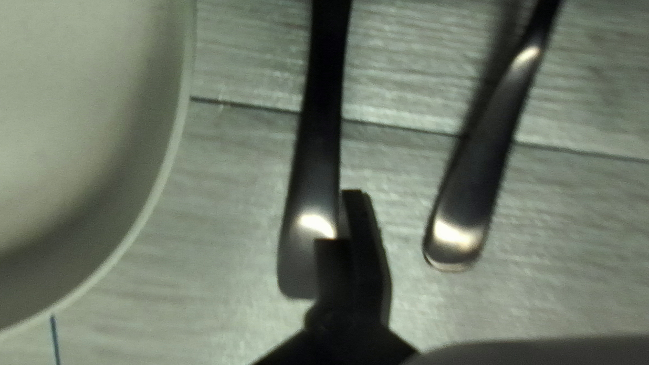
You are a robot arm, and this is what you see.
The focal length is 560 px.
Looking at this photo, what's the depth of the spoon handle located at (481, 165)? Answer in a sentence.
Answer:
In this image, the depth of the spoon handle located at (481, 165) is roughly 17.9 centimetres.
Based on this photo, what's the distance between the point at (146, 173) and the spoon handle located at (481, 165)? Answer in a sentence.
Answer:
The vector from the point at (146, 173) to the spoon handle located at (481, 165) has a length of 10.1 centimetres.
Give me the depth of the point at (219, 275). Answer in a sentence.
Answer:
Seen from the camera, the point at (219, 275) lies at a depth of 20.2 centimetres.
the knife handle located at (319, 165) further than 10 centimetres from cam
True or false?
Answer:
true
